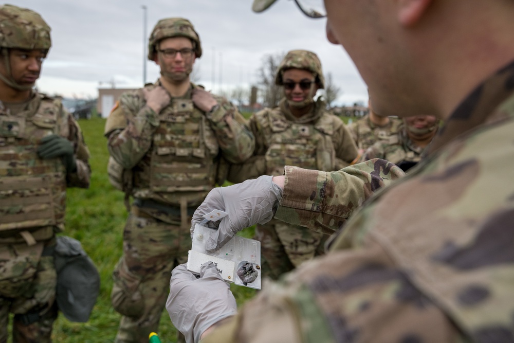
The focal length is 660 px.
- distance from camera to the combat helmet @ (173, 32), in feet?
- About 9.9 feet.
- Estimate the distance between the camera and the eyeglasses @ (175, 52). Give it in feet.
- About 9.9 feet.
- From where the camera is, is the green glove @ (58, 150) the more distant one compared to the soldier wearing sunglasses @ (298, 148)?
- Nope.
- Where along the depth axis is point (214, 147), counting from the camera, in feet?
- About 10.1 feet.
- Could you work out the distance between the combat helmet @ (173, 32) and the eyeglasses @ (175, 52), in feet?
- About 0.3 feet.
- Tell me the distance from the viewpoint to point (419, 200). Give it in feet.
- About 4.5 feet.
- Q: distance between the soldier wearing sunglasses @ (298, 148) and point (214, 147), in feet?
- About 1.6 feet.
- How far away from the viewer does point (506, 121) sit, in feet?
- About 4.5 feet.
